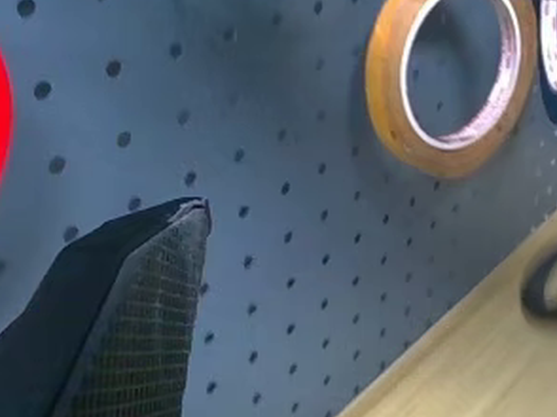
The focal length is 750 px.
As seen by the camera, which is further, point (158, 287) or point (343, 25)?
point (343, 25)

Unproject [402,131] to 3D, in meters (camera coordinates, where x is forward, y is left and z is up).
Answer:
(0.349, -0.059, 0.036)

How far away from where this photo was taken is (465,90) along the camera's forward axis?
39.3cm

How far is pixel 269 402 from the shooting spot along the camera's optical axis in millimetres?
387

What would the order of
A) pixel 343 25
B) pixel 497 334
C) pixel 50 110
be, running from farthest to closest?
pixel 497 334
pixel 343 25
pixel 50 110

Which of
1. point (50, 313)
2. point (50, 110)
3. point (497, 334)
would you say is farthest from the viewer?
point (497, 334)

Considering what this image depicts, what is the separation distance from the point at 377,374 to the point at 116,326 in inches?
15.48

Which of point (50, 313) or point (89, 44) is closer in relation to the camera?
point (50, 313)

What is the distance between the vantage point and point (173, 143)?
281 millimetres

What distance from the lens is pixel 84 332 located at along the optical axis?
0.232 ft

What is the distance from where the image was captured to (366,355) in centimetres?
43.9

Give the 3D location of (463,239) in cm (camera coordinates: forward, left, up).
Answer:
(47.7, -11.9, -2.1)

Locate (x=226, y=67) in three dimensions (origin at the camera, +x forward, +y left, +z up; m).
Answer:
(0.286, 0.019, 0.054)

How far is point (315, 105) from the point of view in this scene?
1.074 ft

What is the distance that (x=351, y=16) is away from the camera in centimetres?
32.3

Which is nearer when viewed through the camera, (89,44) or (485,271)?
(89,44)

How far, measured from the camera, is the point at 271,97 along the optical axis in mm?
308

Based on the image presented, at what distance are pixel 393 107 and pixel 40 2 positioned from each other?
6.43 inches

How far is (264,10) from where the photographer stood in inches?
11.36

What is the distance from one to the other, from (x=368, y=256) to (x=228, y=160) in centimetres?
13.7

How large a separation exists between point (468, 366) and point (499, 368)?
17mm

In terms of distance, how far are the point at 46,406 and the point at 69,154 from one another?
7.69 inches

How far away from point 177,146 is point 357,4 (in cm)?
10.5
